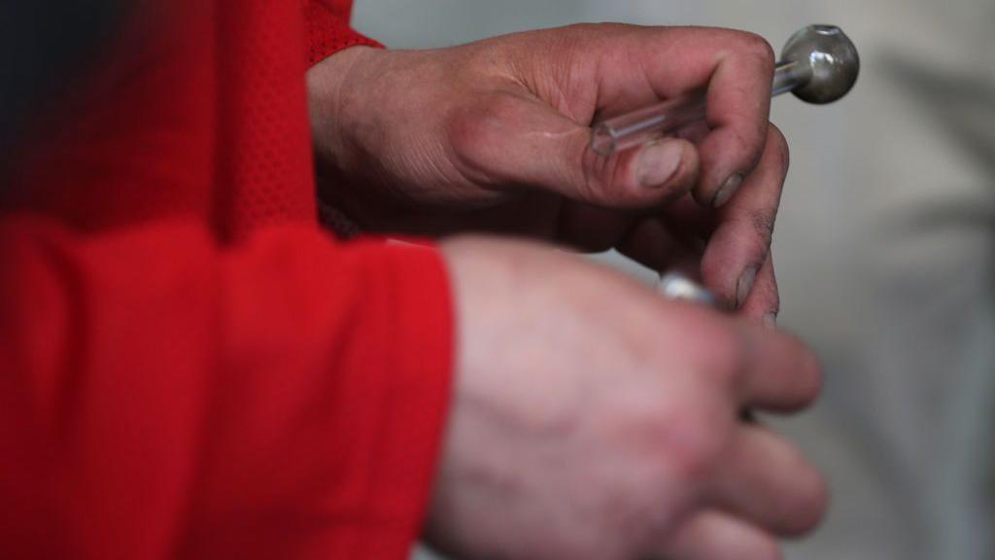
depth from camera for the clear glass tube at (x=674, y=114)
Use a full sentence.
The z-distance from the camera to the clear glass tube at (x=674, y=114) is 514 mm.

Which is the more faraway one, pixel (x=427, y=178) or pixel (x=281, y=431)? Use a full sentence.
Comparing pixel (x=281, y=431) and pixel (x=427, y=178), the more distant object is pixel (x=427, y=178).

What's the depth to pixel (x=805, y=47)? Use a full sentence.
Pixel (x=805, y=47) is at a depth of 521 mm.

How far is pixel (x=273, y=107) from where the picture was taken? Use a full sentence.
Measured from the camera, pixel (x=273, y=107) is 478 mm away.

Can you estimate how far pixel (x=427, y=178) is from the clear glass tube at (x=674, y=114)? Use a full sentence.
The distance separating the clear glass tube at (x=674, y=114) and pixel (x=427, y=178) is roughly 91 mm.

